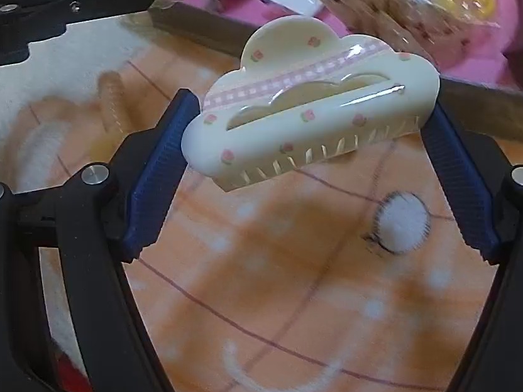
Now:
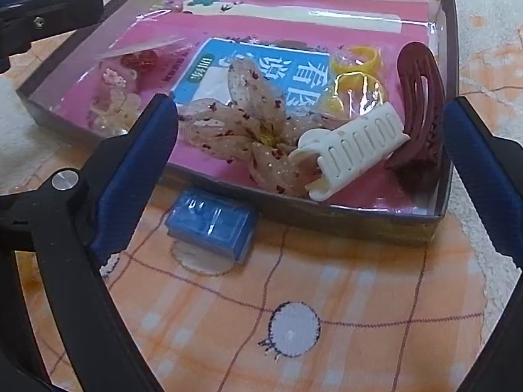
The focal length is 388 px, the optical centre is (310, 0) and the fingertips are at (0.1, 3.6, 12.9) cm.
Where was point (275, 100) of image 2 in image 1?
out of view
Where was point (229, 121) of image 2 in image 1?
out of view
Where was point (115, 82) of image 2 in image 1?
out of view
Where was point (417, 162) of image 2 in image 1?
out of view
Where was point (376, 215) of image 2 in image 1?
[500, 93]
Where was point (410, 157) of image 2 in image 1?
out of view
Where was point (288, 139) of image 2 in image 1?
[409, 18]
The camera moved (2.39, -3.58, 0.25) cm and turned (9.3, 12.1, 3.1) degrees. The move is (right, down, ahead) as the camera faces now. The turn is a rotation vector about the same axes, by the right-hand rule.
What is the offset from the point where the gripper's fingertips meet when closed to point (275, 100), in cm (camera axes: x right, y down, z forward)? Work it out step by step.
In image 1: out of view, so can't triangulate
Depth by eye ≈ 22.1 cm
Right of the camera ≈ -2.1 cm
Down from the camera ≈ 5.9 cm
From the fingertips = (right, down, depth) - fingertips = (-2.1, 5.9, 22.1) - (0.1, 3.6, 12.9) = (-2.2, 2.3, 9.2) cm
Between the fingers? no
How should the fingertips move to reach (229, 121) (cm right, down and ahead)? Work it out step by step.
In image 1: out of view, so can't triangulate
Depth by eye ≈ 20.0 cm
Right of the camera ≈ -4.4 cm
Down from the camera ≈ 6.6 cm
From the fingertips = (right, down, depth) - fingertips = (-4.4, 6.6, 20.0) - (0.1, 3.6, 12.9) = (-4.5, 3.0, 7.1) cm
Between the fingers? no
